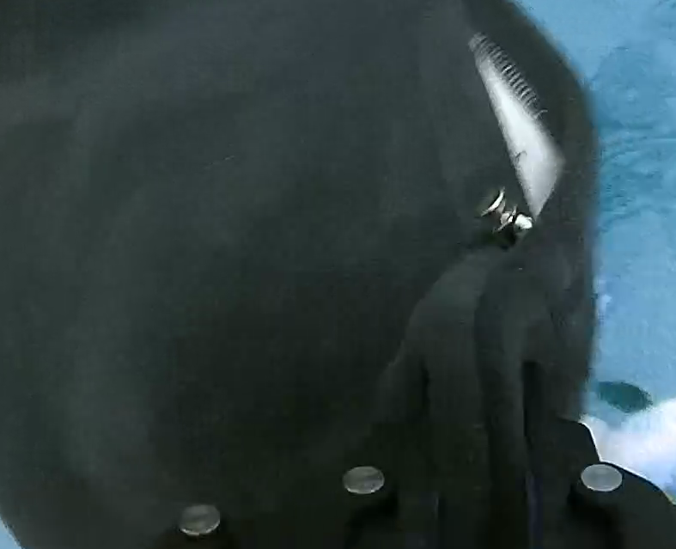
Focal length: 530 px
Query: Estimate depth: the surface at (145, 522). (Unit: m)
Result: I'd estimate 0.149 meters.
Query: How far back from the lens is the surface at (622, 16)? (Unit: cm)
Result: About 16.1 centimeters.
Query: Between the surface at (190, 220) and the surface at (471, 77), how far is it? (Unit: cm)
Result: About 10.8 centimeters apart.
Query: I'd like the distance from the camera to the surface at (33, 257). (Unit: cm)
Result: Close to 16.6 centimeters.
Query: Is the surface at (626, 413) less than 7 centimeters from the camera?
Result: No.
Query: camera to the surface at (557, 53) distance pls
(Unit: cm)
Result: The surface at (557, 53) sits about 15.8 centimeters away.
